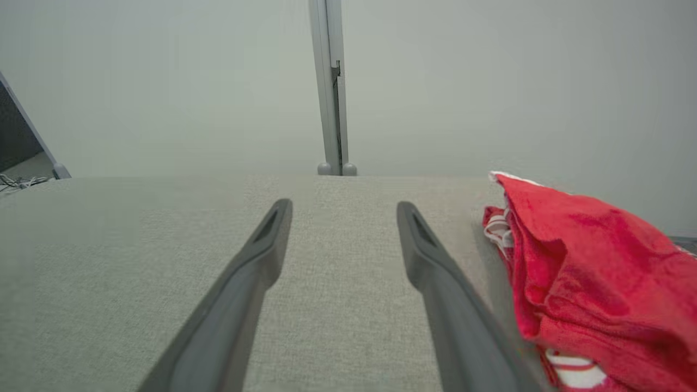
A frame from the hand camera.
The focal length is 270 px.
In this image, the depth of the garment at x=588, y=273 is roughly 16.2 centimeters.
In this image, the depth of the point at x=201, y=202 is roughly 37.8 centimeters.
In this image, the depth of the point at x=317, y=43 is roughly 58.1 centimeters.
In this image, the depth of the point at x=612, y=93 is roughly 53.1 centimeters.
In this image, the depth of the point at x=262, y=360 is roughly 19.2 centimeters.
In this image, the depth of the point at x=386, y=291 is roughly 23.5 centimeters.
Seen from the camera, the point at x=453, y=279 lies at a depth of 7.2 centimeters.
